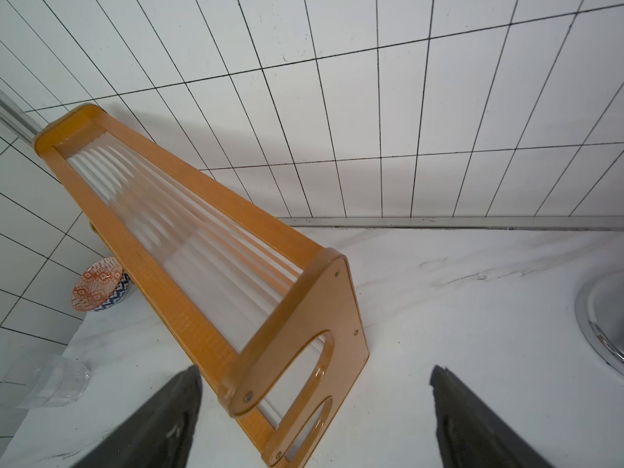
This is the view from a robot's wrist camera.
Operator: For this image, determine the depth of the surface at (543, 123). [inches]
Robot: Depth: 13.8in.
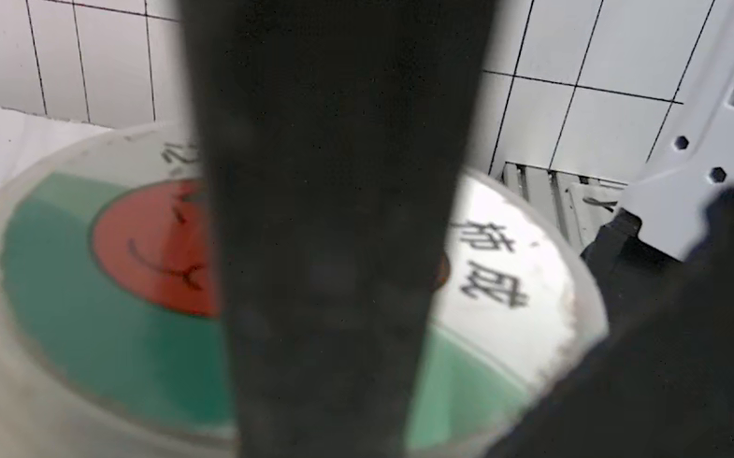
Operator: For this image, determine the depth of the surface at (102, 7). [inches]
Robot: Depth: 22.7in.
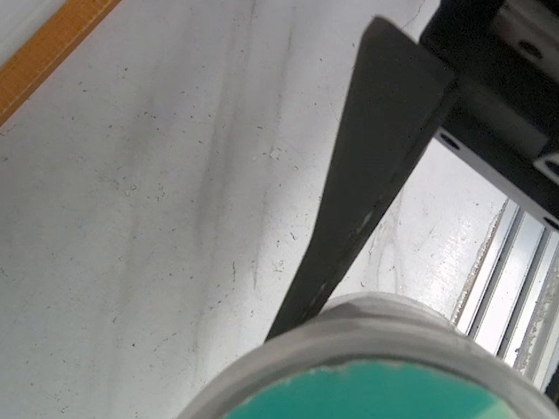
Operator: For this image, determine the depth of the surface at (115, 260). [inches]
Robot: Depth: 13.6in.
